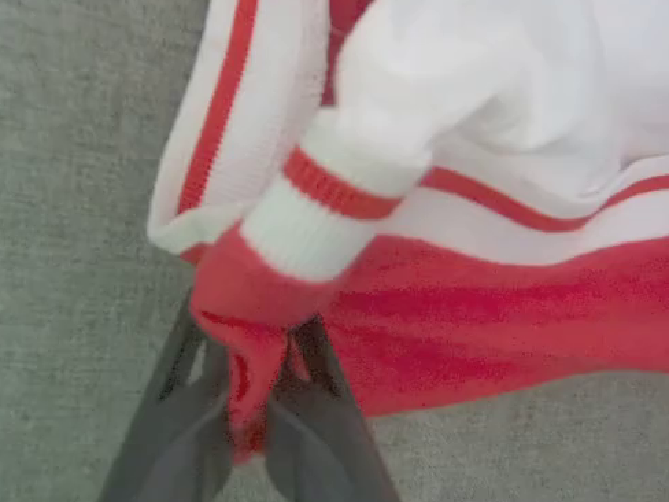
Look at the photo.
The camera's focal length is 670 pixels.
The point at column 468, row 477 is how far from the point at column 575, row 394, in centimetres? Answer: approx. 4.0 centimetres
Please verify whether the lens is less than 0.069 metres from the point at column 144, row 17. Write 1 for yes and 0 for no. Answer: 0
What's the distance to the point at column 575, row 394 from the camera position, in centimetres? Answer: approx. 18.7 centimetres
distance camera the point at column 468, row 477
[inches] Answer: approx. 6.7 inches
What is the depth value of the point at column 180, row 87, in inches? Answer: approx. 4.7 inches
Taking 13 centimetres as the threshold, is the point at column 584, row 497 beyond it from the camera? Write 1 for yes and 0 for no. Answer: 1
